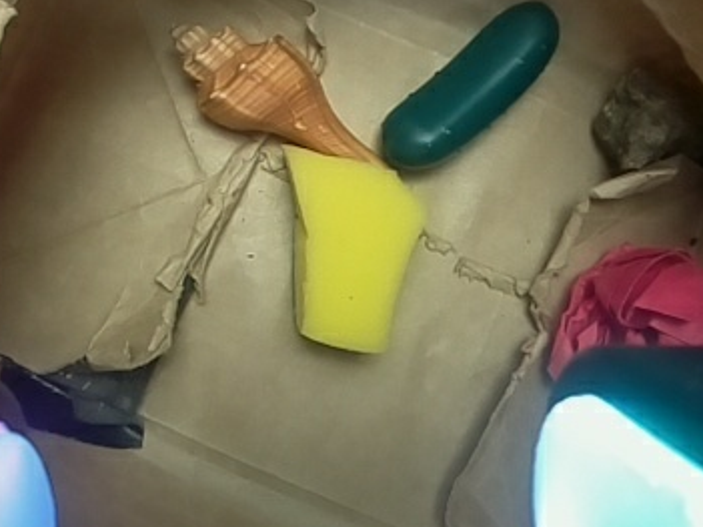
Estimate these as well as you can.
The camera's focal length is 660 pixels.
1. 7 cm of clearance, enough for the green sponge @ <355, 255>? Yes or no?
Yes
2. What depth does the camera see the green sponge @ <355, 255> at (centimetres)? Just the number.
19.2
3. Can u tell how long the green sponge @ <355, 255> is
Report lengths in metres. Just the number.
0.056
